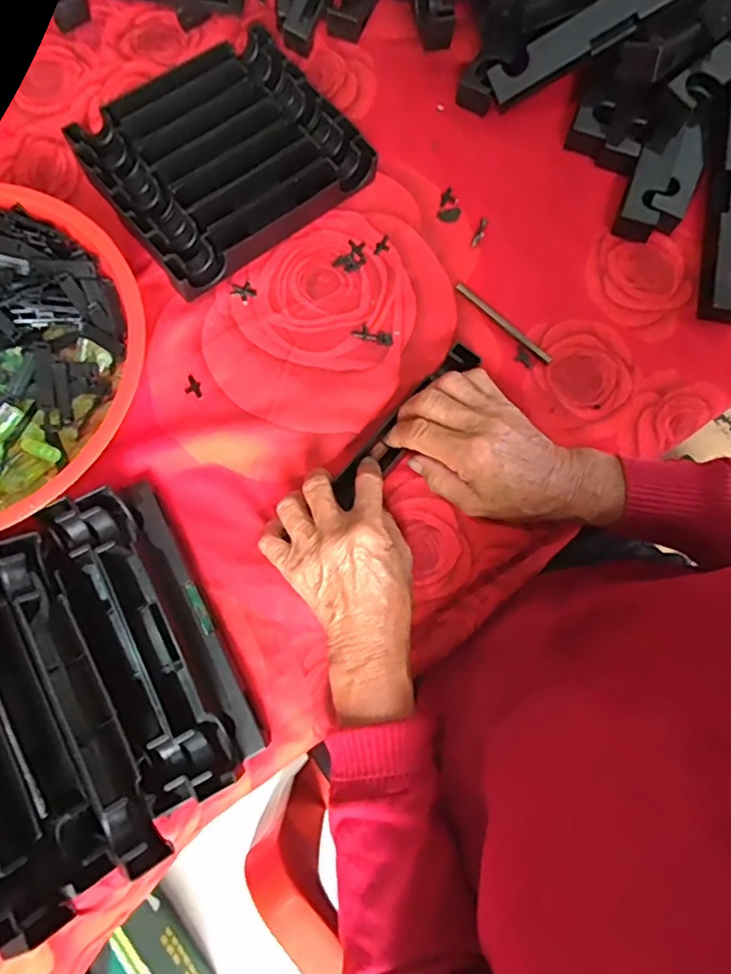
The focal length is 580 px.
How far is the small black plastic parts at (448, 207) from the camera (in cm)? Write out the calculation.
Opposite edges: (451, 188), (443, 222)
Actual span ≈ 3.0 cm
Span in pixels = √((451 − 443)² + (222 − 188)²) = 35 px
Depth = focal length × actual span ÷ span in pixels = 580 × 3.0 ÷ 35 = 49.7 cm
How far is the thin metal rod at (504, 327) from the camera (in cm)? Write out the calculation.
Opposite edges: (457, 284), (549, 363)
Actual span ≈ 9.7 cm
Span in pixels = √((549 − 457)² + (363 − 284)²) = 121 px
Depth = focal length × actual span ÷ span in pixels = 580 × 9.7 ÷ 121 = 46.5 cm
